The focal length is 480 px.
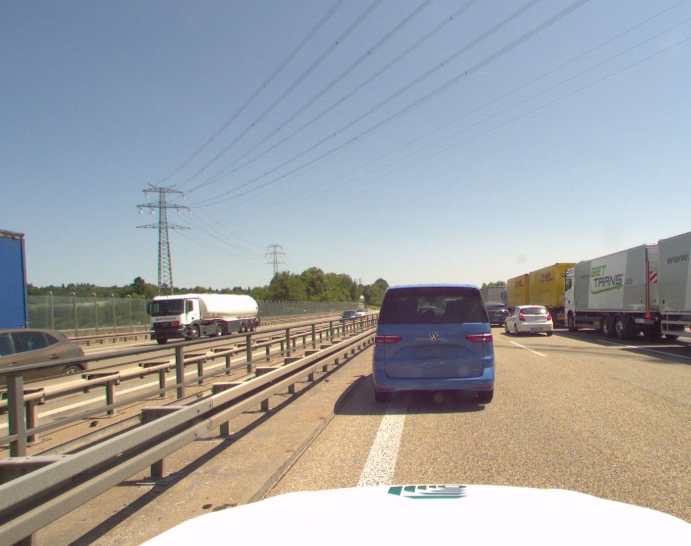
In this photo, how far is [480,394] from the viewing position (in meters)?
7.19

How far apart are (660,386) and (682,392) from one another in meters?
0.62

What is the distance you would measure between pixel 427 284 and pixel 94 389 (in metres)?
5.06

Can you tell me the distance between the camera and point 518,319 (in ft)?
71.5

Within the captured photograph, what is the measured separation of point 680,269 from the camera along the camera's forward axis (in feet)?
44.7

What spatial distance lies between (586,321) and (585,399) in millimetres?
17977

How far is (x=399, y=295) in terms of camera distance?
711 centimetres

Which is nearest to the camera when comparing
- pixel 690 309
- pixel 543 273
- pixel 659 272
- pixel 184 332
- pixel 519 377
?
pixel 519 377

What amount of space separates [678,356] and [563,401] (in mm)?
7584

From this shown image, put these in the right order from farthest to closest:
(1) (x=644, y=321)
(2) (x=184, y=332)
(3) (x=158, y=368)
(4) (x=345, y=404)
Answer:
(2) (x=184, y=332) → (1) (x=644, y=321) → (3) (x=158, y=368) → (4) (x=345, y=404)

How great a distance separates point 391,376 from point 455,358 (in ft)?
3.19

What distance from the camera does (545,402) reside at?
6840 millimetres

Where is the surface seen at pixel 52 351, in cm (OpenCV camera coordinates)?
(-552, 154, 1021)

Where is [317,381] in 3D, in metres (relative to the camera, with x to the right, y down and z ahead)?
(-0.49, 2.09, 9.40)

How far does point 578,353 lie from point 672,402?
24.5 ft

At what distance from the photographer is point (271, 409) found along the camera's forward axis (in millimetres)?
6924

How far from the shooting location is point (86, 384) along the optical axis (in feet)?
22.0

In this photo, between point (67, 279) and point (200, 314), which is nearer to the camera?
point (67, 279)

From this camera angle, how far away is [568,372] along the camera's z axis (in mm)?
9750

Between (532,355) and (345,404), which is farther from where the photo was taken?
(532,355)

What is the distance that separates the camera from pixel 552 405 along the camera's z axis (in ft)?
21.6

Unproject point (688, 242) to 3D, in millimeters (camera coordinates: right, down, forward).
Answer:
(10584, -960, 13405)

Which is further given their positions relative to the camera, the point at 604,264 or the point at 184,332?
the point at 184,332
